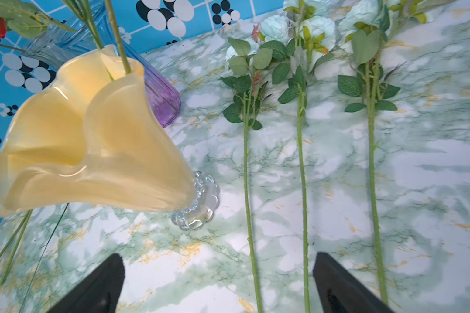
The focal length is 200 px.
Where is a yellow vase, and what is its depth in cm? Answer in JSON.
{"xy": [89, 149], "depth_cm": 13.2}
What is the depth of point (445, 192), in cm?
22.2
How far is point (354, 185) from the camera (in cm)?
25.8
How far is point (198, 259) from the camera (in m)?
0.286
